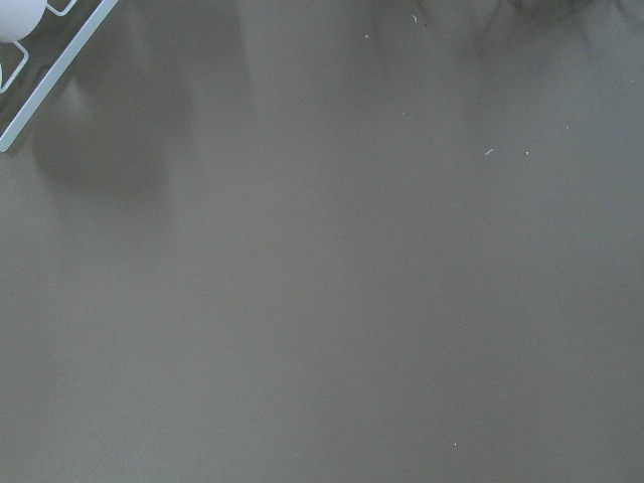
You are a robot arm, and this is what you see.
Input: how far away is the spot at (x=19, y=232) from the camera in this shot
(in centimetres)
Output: 40.5
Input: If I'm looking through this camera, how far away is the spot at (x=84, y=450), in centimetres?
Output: 39.1
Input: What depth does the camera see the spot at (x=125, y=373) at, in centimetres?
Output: 39.5
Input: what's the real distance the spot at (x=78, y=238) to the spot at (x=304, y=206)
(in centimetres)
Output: 19.7
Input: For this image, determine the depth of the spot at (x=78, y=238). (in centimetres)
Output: 40.4
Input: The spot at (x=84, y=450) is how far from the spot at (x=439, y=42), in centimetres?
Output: 46.5
